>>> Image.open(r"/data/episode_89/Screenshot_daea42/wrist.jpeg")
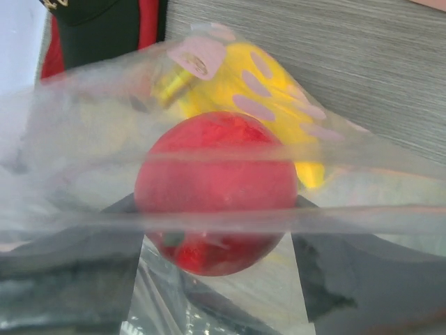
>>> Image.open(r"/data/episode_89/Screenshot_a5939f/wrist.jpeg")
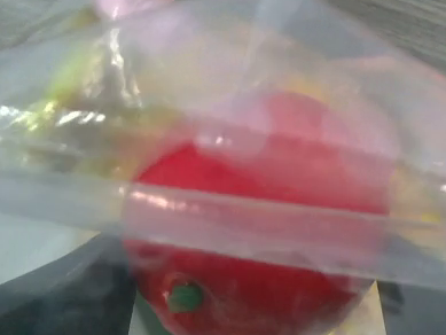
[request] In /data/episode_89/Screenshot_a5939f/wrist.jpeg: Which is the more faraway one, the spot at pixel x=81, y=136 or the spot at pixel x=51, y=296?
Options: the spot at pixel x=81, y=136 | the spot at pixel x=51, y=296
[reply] the spot at pixel x=81, y=136
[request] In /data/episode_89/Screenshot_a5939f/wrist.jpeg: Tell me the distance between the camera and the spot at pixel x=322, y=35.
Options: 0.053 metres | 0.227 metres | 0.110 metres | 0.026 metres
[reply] 0.227 metres
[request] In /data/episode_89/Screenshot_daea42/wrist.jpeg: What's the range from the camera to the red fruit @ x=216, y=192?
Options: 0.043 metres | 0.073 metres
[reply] 0.073 metres
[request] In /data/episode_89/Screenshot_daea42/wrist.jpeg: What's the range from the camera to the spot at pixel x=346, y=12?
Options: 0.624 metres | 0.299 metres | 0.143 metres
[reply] 0.299 metres
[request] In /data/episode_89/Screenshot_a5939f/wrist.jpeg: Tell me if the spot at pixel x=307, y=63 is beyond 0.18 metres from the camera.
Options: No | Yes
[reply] Yes
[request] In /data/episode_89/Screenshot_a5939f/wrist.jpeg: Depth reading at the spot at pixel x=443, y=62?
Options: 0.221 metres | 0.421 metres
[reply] 0.221 metres
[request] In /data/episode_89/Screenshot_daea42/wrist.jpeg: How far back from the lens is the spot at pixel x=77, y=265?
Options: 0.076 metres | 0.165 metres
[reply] 0.076 metres
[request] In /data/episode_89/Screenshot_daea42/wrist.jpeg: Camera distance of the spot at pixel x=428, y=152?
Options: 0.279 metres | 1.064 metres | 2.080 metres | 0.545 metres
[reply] 0.279 metres
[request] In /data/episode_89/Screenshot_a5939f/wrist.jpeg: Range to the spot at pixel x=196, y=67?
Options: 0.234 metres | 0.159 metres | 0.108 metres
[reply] 0.234 metres
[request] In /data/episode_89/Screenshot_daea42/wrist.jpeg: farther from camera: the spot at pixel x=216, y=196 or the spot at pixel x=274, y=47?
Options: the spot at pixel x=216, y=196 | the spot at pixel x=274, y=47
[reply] the spot at pixel x=274, y=47
